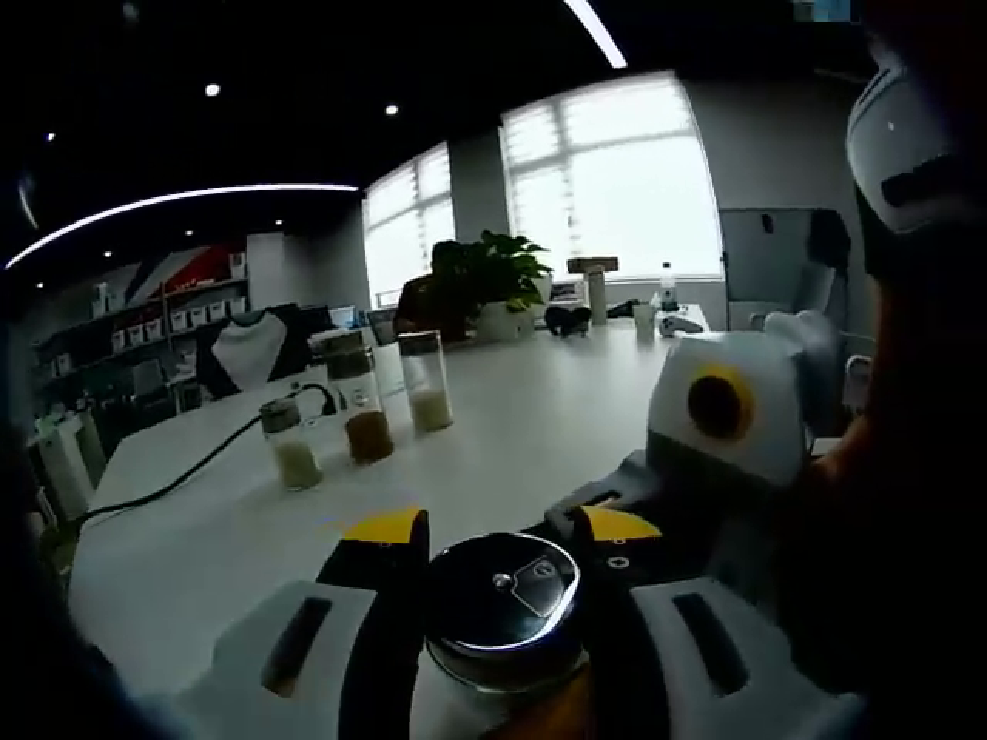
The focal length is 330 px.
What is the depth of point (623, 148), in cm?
199.2
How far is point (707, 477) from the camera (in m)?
0.11
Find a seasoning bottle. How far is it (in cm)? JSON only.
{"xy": [423, 363], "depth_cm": 38.6}
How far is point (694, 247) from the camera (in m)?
1.96
